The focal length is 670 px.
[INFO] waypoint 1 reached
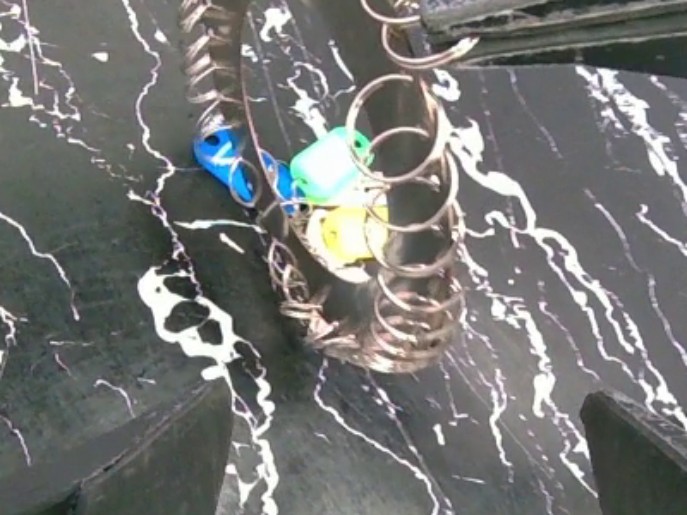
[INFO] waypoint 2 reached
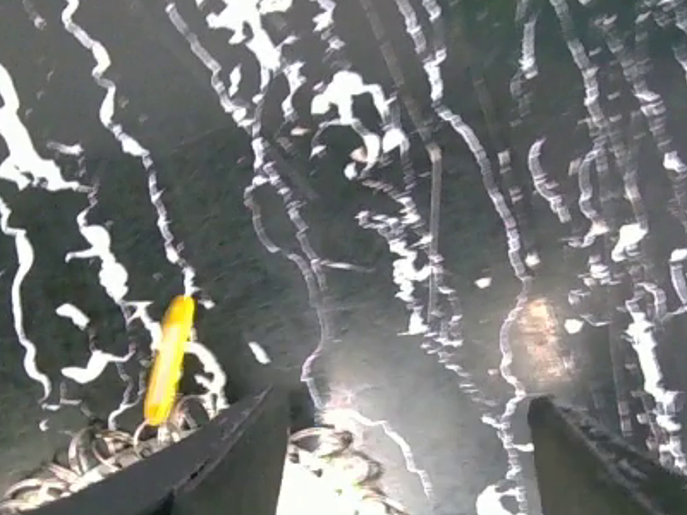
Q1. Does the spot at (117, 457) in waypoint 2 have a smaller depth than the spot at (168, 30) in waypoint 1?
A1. yes

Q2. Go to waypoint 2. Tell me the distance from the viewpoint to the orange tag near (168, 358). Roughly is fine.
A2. 25 cm

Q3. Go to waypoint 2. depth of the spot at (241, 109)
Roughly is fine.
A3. 29 cm

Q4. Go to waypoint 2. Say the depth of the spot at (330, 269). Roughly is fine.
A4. 28 cm

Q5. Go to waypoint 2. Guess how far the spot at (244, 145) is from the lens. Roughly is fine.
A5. 28 cm

